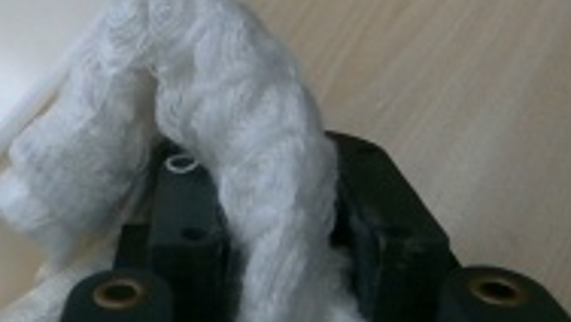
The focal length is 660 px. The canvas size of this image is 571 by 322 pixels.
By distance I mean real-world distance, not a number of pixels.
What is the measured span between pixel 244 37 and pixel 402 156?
0.521 ft

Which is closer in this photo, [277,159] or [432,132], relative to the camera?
[277,159]

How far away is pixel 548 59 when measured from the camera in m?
0.251

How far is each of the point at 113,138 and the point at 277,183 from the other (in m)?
0.028

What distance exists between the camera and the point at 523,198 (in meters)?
0.225

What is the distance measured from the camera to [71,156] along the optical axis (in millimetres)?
95

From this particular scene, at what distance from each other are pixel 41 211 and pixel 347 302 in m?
0.047

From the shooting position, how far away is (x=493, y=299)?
0.241ft

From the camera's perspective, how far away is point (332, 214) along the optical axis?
0.091 m

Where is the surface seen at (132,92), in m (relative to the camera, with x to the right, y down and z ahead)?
(-0.023, -0.010, 0.097)

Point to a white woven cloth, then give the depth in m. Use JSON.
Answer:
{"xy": [241, 101], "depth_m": 0.092}

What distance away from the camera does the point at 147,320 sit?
0.066m

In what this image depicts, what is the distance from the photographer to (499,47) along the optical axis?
260 millimetres

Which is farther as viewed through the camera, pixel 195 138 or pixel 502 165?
pixel 502 165

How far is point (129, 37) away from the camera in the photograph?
3.71 inches

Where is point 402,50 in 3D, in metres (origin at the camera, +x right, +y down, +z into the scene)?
(0.046, -0.045, 0.270)

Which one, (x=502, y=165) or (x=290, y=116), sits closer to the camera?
(x=290, y=116)
